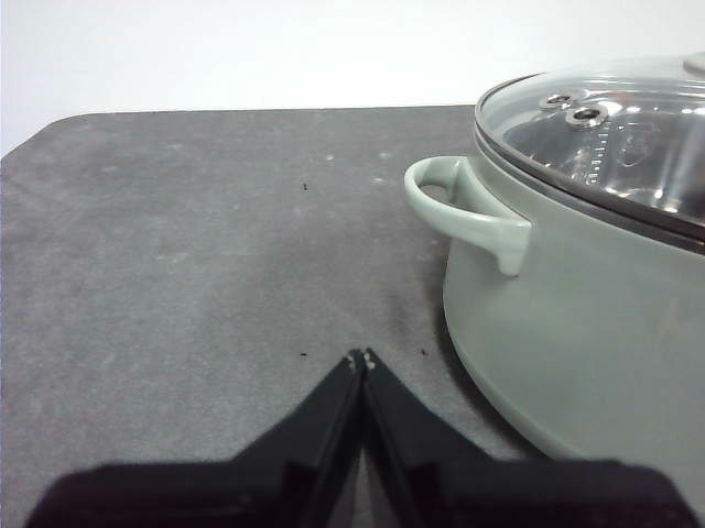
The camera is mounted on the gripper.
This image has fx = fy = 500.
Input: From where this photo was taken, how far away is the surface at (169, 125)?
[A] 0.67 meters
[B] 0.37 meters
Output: A
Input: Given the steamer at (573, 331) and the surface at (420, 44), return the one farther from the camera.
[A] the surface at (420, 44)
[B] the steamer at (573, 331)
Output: A
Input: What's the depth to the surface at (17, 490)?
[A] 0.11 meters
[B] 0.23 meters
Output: B
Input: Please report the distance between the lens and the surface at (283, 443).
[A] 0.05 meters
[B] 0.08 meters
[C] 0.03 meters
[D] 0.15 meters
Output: B
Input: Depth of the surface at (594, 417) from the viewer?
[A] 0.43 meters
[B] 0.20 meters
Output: B
